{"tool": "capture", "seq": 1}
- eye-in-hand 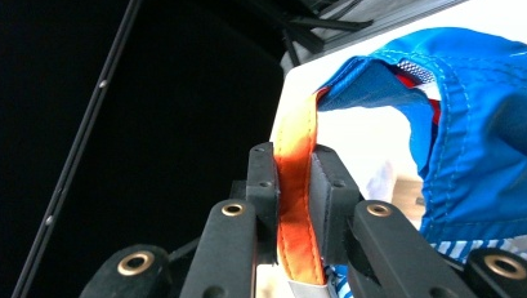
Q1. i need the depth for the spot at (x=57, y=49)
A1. Around 1.01 meters.

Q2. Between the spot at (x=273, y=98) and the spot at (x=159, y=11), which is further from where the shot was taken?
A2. The spot at (x=273, y=98) is the farther one.

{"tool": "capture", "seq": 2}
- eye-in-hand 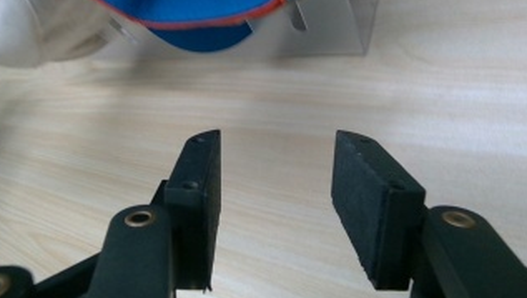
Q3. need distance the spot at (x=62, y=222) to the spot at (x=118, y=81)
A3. 0.14 meters

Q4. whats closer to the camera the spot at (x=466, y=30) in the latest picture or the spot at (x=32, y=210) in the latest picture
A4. The spot at (x=466, y=30) in the latest picture is nearer the lens.

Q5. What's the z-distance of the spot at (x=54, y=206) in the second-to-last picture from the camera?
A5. About 1.01 meters from the camera.

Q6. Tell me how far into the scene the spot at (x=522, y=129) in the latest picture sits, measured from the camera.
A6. Roughly 0.18 meters from the viewpoint.

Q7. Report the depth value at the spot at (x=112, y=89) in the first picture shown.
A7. Looks like 1.13 meters.

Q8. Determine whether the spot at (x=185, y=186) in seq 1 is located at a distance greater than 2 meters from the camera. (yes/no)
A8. No.

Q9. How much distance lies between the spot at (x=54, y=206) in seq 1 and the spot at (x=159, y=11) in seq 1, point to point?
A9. roughly 0.91 meters

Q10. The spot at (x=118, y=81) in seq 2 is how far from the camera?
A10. About 0.34 meters from the camera.

